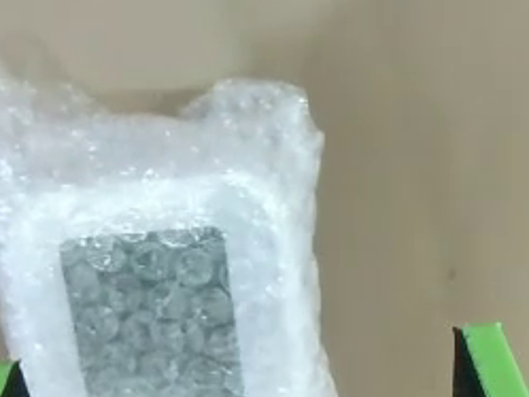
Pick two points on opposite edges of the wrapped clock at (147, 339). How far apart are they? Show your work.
Actual size ≈ 7.8 cm
Opposite edges: (12, 354), (316, 322)
Size in pixels = √((316 − 12)² + (354 − 322)²) = 306 px
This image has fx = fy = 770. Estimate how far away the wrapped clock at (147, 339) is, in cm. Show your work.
Distance = focal length × actual size ÷ size in pixels = 770 × 7.8 ÷ 306 = 19.6 cm
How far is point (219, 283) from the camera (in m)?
0.181
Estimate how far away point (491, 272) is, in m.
0.233
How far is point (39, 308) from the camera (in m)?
0.184
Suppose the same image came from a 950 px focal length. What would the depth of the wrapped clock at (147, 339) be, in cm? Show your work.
Distance = focal length × actual size ÷ size in pixels = 950 × 7.8 ÷ 306 = 24.2 cm
